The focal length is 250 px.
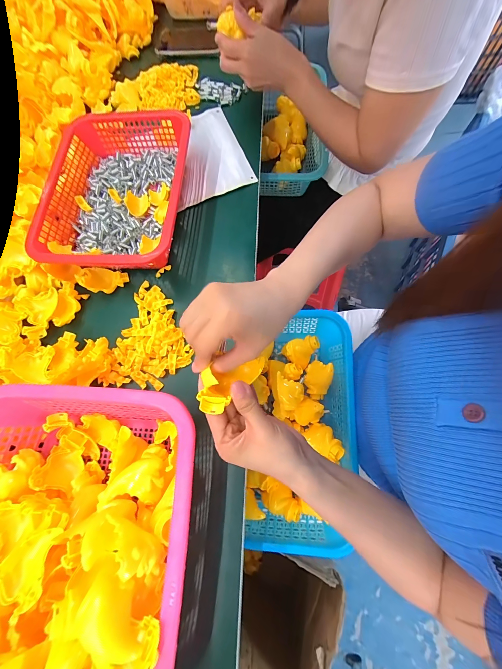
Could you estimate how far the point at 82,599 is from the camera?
0.210m

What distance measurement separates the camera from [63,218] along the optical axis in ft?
1.372

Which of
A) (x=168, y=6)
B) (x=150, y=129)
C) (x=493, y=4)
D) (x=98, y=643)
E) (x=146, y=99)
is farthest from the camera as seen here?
(x=168, y=6)

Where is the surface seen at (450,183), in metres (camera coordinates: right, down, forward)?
(0.181, -0.137, 0.231)

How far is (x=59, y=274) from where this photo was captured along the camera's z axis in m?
0.397

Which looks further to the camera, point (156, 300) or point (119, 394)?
point (156, 300)

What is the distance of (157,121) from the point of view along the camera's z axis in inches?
16.80

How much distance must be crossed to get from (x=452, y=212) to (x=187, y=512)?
37.9 cm

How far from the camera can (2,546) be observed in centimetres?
26.7

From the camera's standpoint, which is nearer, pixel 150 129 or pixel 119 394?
pixel 119 394

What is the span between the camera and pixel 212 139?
0.480 m

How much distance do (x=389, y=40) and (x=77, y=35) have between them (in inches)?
24.58

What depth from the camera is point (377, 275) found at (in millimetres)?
1208

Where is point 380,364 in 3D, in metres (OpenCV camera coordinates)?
(0.181, 0.043, 0.357)

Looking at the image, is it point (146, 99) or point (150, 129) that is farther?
point (146, 99)

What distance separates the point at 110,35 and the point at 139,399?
0.780 metres

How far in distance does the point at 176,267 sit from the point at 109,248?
0.108 m

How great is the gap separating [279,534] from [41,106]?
845 millimetres

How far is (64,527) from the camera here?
0.260 metres

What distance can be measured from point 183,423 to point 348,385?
10.22 inches

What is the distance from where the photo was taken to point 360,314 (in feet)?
1.795

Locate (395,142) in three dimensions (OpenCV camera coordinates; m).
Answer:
(0.226, -0.301, 0.398)

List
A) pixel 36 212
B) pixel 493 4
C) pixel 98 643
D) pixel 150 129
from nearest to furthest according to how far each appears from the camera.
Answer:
pixel 98 643 → pixel 493 4 → pixel 36 212 → pixel 150 129
